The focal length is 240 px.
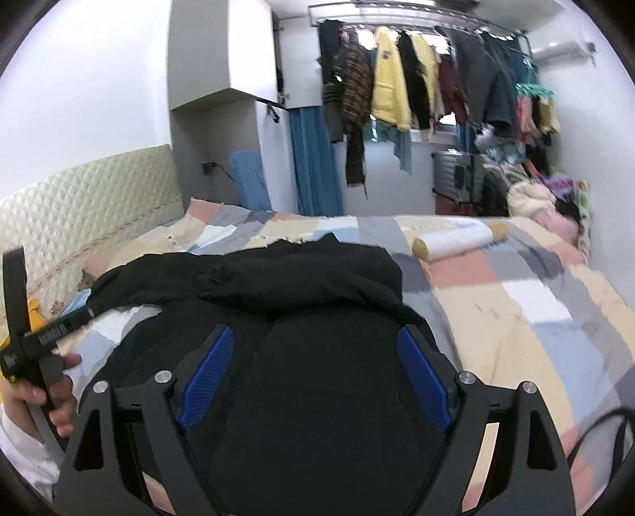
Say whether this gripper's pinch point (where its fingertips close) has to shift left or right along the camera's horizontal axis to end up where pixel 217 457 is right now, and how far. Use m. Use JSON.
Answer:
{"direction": "left", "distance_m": 0.106}

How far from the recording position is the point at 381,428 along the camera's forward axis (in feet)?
0.722

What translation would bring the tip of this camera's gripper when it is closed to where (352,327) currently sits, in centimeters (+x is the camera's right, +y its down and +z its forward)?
(6.2, 7.1, 25.8)

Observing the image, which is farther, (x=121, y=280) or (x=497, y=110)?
(x=497, y=110)

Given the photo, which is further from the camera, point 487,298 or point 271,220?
point 271,220

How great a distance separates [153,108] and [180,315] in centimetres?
142.6

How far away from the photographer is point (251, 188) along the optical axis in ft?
4.459

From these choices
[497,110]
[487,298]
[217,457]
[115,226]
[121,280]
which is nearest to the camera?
[217,457]

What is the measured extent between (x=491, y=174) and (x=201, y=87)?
2.179 m

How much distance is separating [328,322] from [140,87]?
1.643 m

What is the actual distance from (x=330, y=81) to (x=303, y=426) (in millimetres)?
1753

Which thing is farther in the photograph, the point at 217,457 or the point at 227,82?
the point at 227,82

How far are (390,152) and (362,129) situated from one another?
0.853 metres

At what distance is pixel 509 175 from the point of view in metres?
1.416

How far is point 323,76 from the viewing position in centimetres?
130.0

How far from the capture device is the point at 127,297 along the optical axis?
0.546 metres

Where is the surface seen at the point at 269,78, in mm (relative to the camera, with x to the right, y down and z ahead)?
(-341, -1406, 1471)

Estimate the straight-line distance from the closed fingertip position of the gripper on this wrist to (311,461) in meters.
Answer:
0.176

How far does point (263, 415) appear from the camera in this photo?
240 mm

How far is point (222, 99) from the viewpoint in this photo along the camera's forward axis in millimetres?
1220

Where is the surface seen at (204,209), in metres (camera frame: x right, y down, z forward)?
(-0.546, -0.260, 1.116)

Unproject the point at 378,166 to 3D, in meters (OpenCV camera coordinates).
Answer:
(0.636, -0.941, 2.239)

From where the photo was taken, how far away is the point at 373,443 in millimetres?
201

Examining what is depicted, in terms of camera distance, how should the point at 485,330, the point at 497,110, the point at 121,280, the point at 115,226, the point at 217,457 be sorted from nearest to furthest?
1. the point at 217,457
2. the point at 485,330
3. the point at 121,280
4. the point at 115,226
5. the point at 497,110

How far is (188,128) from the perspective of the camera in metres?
1.320

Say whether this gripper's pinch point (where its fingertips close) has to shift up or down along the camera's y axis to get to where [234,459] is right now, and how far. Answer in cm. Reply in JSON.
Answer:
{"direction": "down", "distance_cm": 17.3}

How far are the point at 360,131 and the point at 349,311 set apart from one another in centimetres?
137.4
